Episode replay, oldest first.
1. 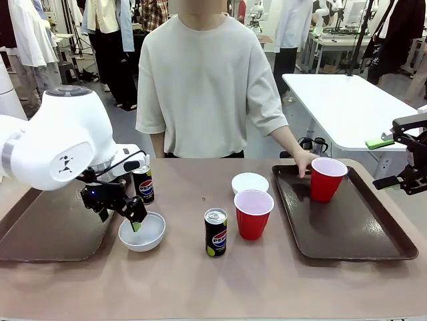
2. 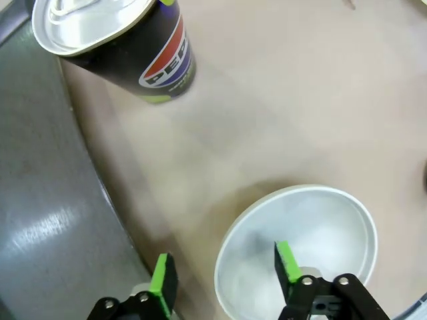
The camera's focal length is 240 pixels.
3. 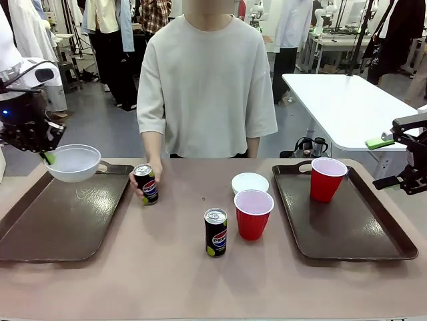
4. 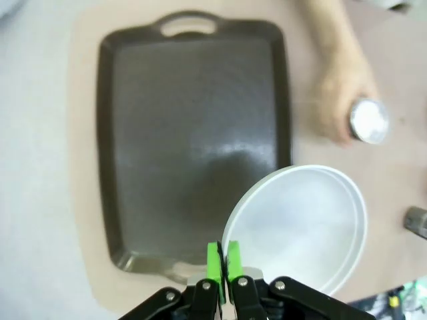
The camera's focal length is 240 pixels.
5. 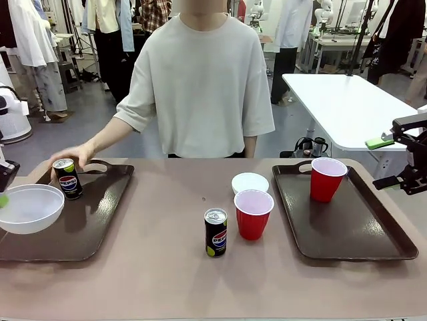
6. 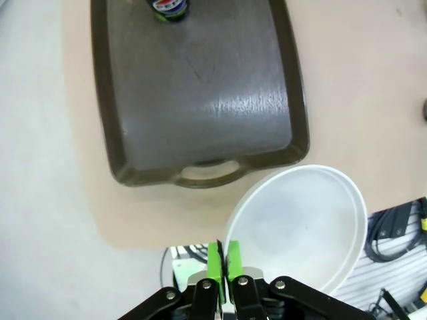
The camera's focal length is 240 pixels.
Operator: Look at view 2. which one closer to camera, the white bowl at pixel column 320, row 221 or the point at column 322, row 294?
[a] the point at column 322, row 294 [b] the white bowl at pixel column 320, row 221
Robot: [a]
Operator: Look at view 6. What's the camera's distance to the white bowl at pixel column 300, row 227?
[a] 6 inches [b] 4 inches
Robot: [a]
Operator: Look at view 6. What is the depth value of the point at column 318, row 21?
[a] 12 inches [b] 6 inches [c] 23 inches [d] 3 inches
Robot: [a]
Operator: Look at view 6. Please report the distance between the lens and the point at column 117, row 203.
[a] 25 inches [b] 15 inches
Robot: [b]
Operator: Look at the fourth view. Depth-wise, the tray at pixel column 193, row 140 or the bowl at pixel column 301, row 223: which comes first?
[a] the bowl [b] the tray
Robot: [a]
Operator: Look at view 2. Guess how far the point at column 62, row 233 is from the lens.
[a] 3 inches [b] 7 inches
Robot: [b]
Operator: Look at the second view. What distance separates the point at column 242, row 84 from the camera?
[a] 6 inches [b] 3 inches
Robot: [a]
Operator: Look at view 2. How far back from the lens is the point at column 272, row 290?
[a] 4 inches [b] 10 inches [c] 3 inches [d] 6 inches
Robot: [d]
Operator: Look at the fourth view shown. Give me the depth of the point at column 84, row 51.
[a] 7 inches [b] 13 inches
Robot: [b]
